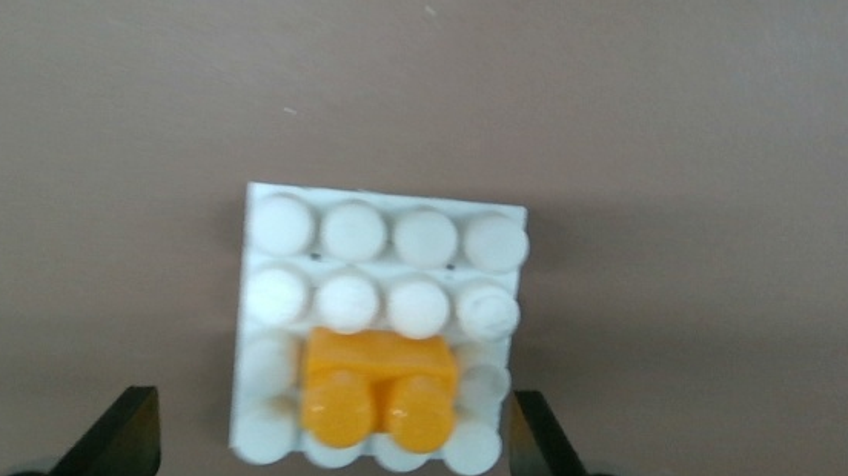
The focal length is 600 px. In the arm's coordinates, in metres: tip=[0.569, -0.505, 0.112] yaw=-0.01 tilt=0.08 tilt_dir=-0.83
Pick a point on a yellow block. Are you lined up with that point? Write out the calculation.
Yellow block: pixel (372, 381)
Spot straight below the gripper: (338, 287)
Offset right in the picture ≈ 0.013 m
Offset up in the picture ≈ -0.031 m
Picture right, in the arm's axes = (cos(yaw), sin(yaw)) = (cos(-0.01), sin(-0.01)) = (1.000, -0.010)
Picture up, in the arm's axes = (-sin(yaw), cos(yaw)) = (0.010, 1.000)
Move = offset right * picture right + offset up * picture up = 0.013 * (1.000, -0.010) + (-0.031) * (0.010, 1.000) = (0.013, -0.031) m
New position = tip + move = (0.569, -0.505) + (0.013, -0.031) = (0.582, -0.536) m
Length of the move = sqrt(0.013^2 + (-0.031)^2) = 0.034 m
Lined up (within 0.02 m)? 0.034 >= 0.02, so no
